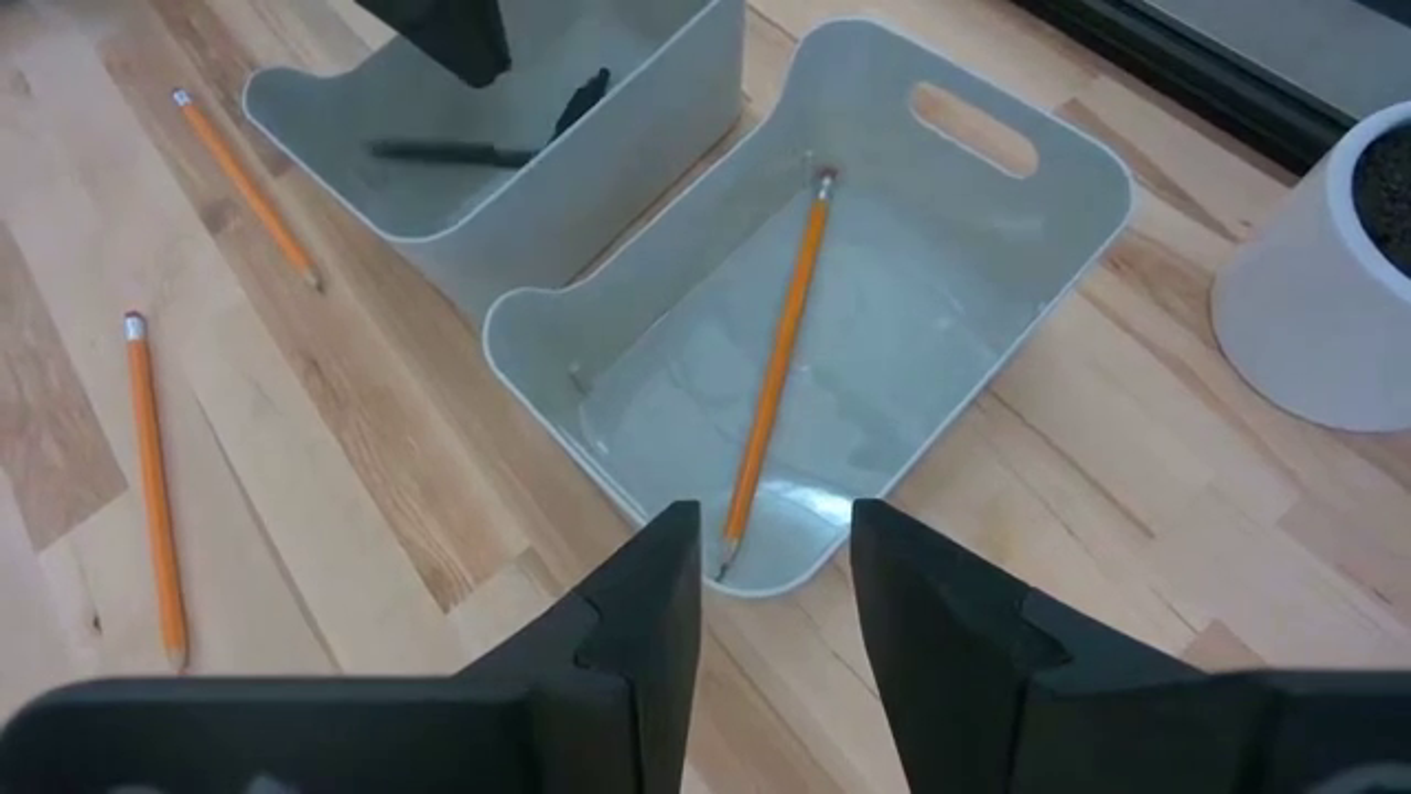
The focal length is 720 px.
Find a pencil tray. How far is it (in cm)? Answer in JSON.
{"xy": [497, 230], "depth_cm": 27.2}
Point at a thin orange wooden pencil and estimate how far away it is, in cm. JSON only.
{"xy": [212, 142], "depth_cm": 40.1}
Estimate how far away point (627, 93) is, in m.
0.279
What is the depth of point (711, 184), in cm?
28.8
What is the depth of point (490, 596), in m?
0.285
